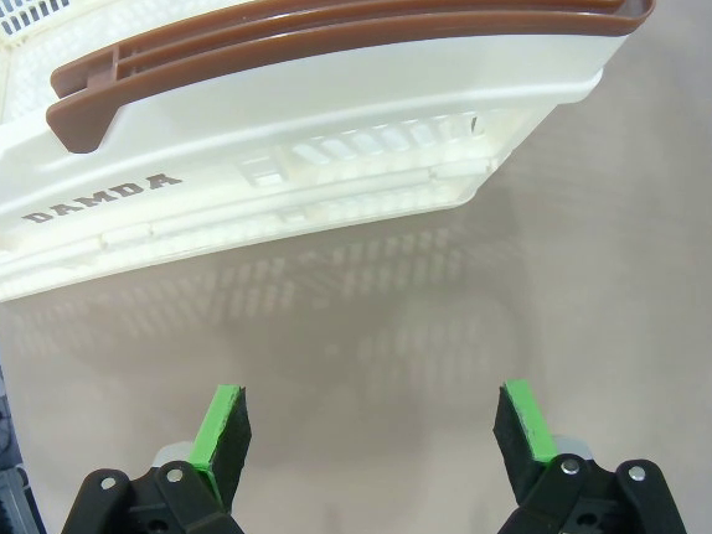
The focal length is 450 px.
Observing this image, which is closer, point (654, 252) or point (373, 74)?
point (373, 74)

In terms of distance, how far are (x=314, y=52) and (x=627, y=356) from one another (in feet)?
0.962

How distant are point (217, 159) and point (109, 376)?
0.221m

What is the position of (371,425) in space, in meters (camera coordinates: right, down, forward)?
(0.010, 0.100, 0.271)

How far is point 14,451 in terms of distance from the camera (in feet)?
3.542

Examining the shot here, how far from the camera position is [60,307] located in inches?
11.00

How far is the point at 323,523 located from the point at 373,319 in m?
0.142

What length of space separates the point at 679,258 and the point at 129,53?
0.358m

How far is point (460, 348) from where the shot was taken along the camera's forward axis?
27.6 centimetres

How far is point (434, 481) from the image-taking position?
0.267m

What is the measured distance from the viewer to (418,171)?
19.1 cm

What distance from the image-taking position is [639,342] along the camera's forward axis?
27.5 cm

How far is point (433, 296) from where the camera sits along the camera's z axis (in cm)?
27.9

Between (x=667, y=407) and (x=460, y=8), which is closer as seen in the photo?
(x=460, y=8)

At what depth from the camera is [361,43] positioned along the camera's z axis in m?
0.088

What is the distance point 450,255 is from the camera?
0.282 metres

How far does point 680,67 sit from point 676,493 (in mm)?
362

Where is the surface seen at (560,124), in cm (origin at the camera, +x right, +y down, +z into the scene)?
(14.7, -10.3, 29.1)

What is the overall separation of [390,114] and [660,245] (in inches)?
10.70

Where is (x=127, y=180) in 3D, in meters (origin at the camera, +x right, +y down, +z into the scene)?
(-0.071, -0.027, 0.126)

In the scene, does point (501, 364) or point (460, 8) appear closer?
point (460, 8)
